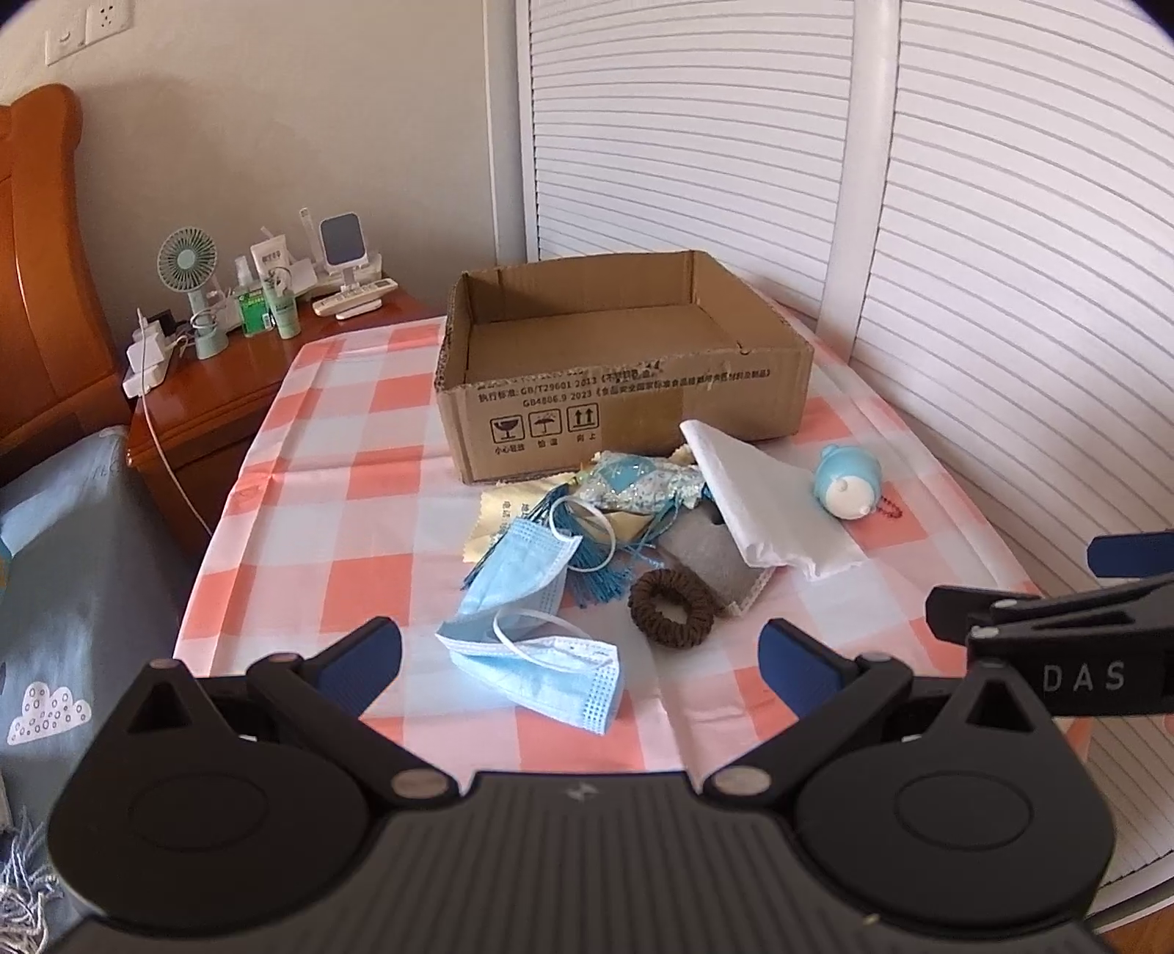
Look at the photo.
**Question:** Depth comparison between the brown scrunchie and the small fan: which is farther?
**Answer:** That would be the small fan.

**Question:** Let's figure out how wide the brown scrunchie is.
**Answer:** Best guess: 4.5cm.

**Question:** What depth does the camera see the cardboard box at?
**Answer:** I'd say 32.4cm.

